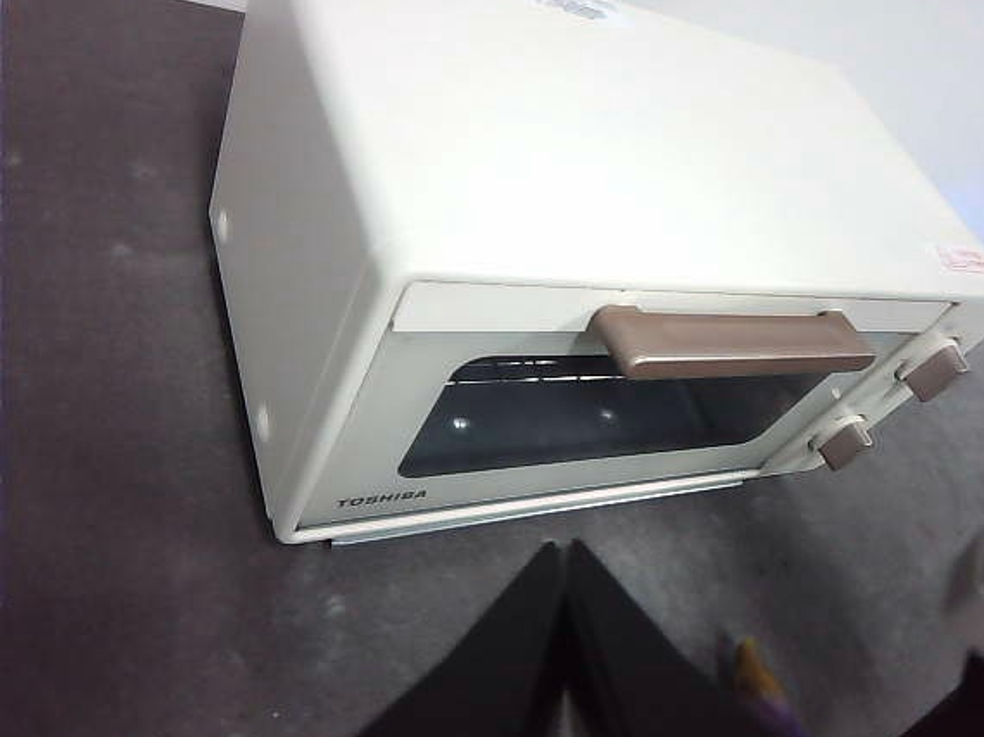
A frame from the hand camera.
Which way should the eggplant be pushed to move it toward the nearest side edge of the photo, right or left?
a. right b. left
a
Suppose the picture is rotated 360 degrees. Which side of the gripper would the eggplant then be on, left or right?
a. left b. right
b
